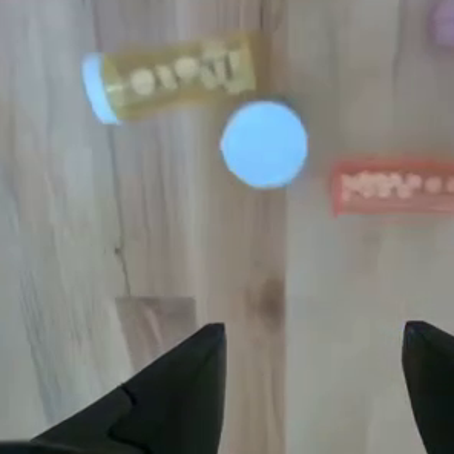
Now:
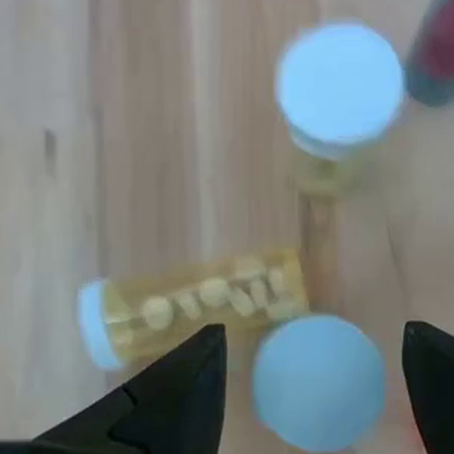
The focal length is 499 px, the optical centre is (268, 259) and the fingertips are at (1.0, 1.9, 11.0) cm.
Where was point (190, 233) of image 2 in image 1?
[167, 15]
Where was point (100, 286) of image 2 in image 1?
[98, 60]
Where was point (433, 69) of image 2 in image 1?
out of view
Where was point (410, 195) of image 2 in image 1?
out of view
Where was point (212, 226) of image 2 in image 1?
[184, 9]
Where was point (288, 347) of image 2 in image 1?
[246, 130]
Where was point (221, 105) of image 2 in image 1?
out of view
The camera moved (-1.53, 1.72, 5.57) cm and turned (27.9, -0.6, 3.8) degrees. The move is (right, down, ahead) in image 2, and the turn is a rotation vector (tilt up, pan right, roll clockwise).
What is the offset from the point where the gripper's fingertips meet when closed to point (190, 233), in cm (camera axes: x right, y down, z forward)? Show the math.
Same point in image 1: (167, 15)
Lens distortion: small
Without the rotation = (167, 15) rotated by (-27.9, 0.6, -3.8) degrees = (176, 281)
Shift in y = 281 - 233 = 48 px
Pixels from centre = 281 - 259 = 22 px
Depth = (focal length × move down - pixels from centre × move ahead) / shift = (499 × 1.72 - 22 × 5.57) / 48 = (858.28 - 122.54) / 48 = 735.74 / 48 = 15.3 cm
Right of the camera = (x - centre x) × depth / focal length = (190 - 268) × 15.3 / 499 = -2.4 cm
Down from the camera = (y - centre y) × depth / focal length = (233 - 259) × 15.3 / 499 = -0.8 cm
From the fingertips = (right, down, depth) - fingertips = (-2.4, -0.8, 15.3) - (1.0, 1.9, 11.0) = (-3.4, -2.7, 4.3) cm
Between the fingers? no
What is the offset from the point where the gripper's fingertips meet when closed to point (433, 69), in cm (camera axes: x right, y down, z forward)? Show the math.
Same point in image 1: out of view, so can't triangulate
Estimated depth ≈ 14.6 cm
Right of the camera = (x - centre x) × depth / focal length = (433 - 268) × 14.6 / 499 = 4.8 cm
Down from the camera = (y - centre y) × depth / focal length = (69 - 259) × 14.6 / 499 = -5.6 cm
From the fingertips = (right, down, depth) - fingertips = (4.8, -5.6, 14.6) - (1.0, 1.9, 11.0) = (3.8, -7.5, 3.6) cm
Between the fingers? no
